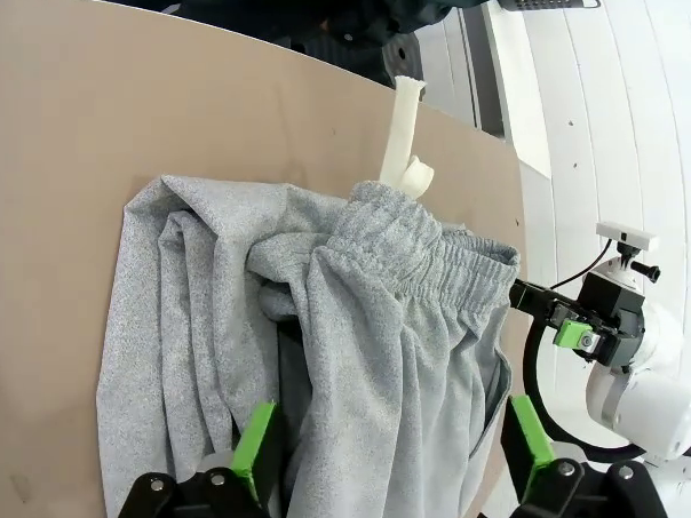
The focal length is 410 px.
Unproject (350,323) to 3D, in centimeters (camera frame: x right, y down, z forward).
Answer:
(0.2, 2.4, 15.7)

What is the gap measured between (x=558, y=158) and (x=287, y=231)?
1.563 meters

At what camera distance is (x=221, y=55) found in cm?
18.0

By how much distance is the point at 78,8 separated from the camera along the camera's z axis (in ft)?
0.388

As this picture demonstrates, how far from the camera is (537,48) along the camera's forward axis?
4.551ft

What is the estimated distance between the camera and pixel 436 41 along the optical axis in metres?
1.500

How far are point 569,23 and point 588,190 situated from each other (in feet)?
2.256

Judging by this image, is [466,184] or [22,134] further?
[466,184]

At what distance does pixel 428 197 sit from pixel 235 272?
0.246 meters

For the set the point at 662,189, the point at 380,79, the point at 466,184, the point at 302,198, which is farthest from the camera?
the point at 662,189

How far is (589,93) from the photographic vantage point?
132.5cm

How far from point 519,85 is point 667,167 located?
3.026ft

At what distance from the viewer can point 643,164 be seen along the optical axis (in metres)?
1.277

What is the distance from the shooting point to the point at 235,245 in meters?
0.159

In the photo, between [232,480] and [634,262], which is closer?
[232,480]

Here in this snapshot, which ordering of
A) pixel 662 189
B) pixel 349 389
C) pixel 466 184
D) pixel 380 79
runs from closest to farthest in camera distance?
pixel 349 389 < pixel 466 184 < pixel 380 79 < pixel 662 189

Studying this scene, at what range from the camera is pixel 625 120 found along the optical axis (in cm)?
127.9

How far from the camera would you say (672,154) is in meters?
1.209

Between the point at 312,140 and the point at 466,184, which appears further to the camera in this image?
the point at 466,184

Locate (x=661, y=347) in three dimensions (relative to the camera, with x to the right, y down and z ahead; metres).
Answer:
(0.377, 0.103, 0.384)

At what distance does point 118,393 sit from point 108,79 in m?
0.122

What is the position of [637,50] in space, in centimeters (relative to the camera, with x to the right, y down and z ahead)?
(113.3, -82.2, 117.7)

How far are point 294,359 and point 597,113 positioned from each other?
1.640 m
